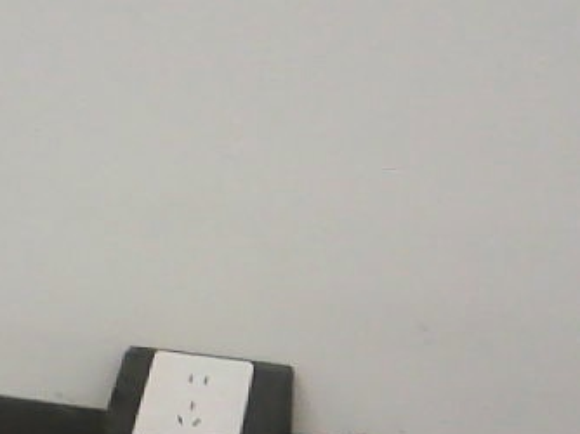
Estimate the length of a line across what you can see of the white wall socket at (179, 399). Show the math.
Actual size ≈ 8.7 cm
Edges: (143, 394), (246, 410)
Apparent size = √((246 − 143)² + (410 − 394)²) = 104 px
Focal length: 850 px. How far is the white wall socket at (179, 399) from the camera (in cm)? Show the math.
Distance = focal length × actual size ÷ apparent size = 850 × 8.7 ÷ 104 = 71.1 cm
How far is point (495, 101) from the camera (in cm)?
61.2
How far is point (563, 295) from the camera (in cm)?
64.8
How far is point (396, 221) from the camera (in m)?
0.660
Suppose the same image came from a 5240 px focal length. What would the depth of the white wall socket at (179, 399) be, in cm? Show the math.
Distance = focal length × actual size ÷ apparent size = 5240 × 8.7 ÷ 104 = 438.3 cm
